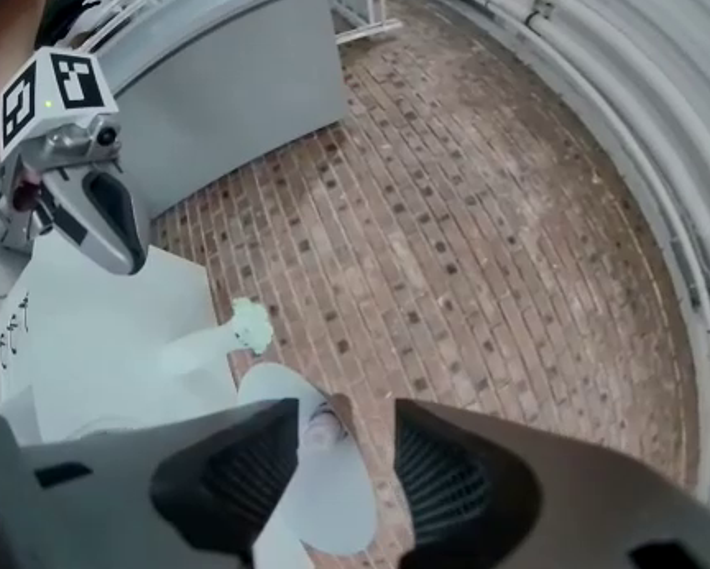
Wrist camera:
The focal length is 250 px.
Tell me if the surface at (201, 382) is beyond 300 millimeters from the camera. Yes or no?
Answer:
Yes
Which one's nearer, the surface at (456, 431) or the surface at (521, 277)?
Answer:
The surface at (456, 431)
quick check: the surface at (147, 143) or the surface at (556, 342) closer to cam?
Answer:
The surface at (147, 143)
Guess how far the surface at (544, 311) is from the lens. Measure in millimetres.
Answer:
696 millimeters
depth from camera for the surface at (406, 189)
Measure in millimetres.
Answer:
815 millimeters
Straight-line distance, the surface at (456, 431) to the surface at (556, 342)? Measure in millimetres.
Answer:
876 millimeters
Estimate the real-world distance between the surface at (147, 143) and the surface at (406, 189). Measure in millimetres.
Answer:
863 millimeters
